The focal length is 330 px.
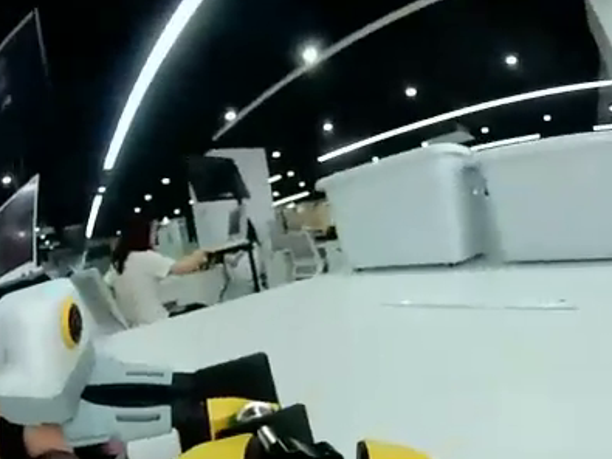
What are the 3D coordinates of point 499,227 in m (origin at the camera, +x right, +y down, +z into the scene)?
(0.406, -0.019, 0.604)

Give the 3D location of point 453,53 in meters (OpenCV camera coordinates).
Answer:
(1.770, -2.259, 3.337)

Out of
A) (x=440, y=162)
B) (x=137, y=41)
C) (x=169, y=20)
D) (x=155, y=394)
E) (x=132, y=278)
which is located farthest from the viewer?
(x=137, y=41)

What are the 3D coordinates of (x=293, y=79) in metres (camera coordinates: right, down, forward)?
(-0.152, -1.843, 3.705)

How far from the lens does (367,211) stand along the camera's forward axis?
853mm

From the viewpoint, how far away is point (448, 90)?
415.0 cm

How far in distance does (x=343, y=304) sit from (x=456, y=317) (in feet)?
0.726

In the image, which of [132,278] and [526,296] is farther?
[132,278]

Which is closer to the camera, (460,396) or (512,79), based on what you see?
(460,396)

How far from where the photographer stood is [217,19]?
254.1 centimetres

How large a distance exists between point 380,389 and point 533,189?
54.0 cm

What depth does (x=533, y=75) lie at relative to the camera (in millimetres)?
3377

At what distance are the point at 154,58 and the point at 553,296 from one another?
9.815 feet

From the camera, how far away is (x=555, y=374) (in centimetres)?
16.4

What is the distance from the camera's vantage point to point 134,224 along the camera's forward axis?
64.31 inches

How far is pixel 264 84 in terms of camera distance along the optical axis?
12.440 feet

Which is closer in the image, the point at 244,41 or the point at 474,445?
the point at 474,445

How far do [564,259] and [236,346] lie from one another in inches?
24.75

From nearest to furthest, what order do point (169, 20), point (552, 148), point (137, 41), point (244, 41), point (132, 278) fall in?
point (552, 148)
point (132, 278)
point (169, 20)
point (137, 41)
point (244, 41)

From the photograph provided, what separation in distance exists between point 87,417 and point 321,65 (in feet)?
13.638

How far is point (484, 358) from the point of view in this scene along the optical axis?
223mm

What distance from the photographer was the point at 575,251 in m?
0.482

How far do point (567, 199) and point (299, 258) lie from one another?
10.167 ft
